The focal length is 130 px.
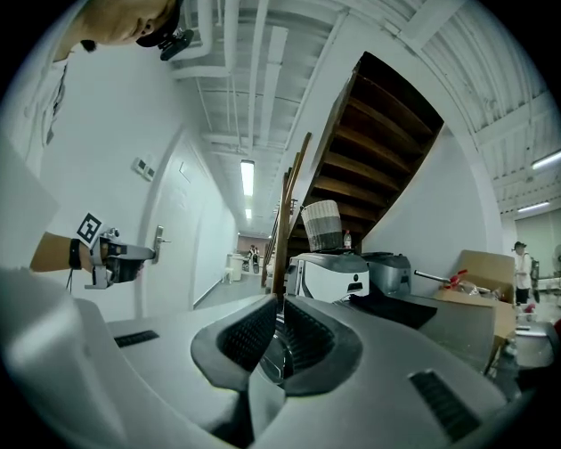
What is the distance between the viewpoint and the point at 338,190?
140.9 cm

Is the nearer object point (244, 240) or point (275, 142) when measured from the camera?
point (275, 142)

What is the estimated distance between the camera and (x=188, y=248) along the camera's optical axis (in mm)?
1533

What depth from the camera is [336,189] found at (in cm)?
140.2

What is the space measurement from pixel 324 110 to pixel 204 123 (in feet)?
4.59

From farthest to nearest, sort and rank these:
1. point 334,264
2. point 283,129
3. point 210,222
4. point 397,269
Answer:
point 210,222 > point 283,129 > point 397,269 > point 334,264

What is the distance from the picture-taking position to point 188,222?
1.48 m

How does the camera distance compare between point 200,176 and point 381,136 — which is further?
point 200,176

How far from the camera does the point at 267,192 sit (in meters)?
3.31

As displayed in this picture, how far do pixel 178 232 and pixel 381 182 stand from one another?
237.3 cm

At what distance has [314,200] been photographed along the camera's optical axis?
5.137 ft

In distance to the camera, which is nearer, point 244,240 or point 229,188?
point 229,188

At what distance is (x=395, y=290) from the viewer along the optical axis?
0.96 m

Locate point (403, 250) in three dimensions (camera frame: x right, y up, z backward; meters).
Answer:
(1.576, -0.328, -1.346)

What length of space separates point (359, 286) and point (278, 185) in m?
2.45

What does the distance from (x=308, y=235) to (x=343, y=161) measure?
82.8cm

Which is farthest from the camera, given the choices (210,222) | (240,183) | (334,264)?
(240,183)

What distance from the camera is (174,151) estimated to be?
96.0 centimetres

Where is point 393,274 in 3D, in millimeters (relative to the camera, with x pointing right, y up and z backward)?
(1073, -474, -1013)

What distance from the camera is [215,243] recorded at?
8.976 ft

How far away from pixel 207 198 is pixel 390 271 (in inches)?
101.94

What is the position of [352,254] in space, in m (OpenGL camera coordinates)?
(0.536, -0.222, -0.924)

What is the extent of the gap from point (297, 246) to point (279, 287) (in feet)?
2.21
